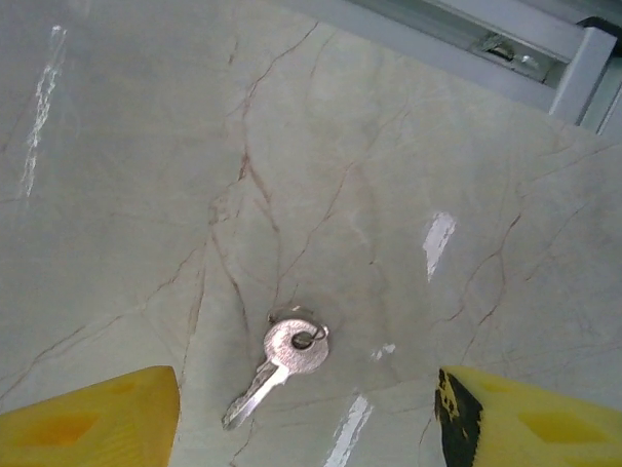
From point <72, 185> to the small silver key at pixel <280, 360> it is 7.6 cm.
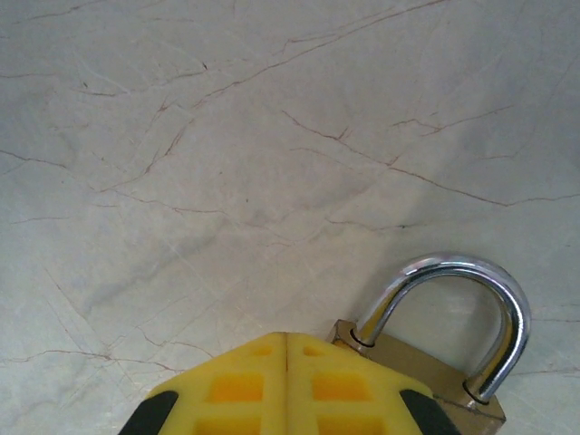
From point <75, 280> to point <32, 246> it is 1.9 cm.
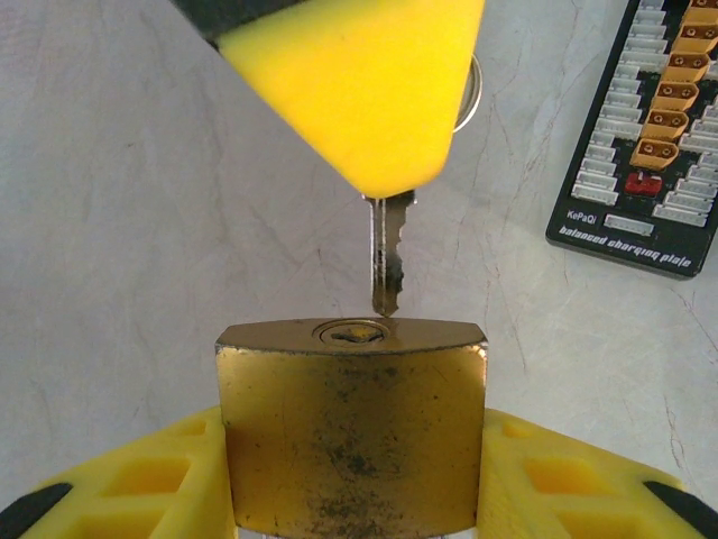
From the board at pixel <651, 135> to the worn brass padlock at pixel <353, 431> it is 21.6 cm.
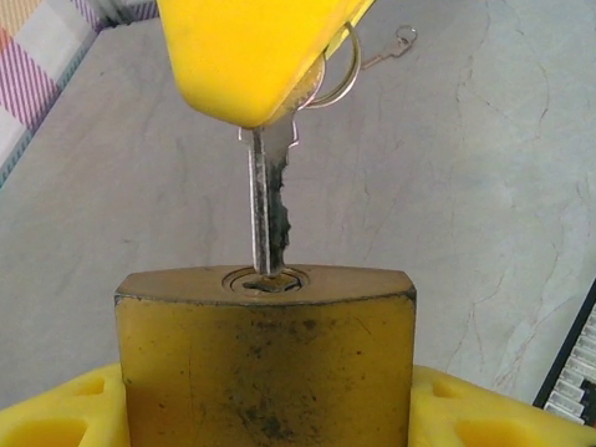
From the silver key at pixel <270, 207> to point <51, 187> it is 53.9 cm.
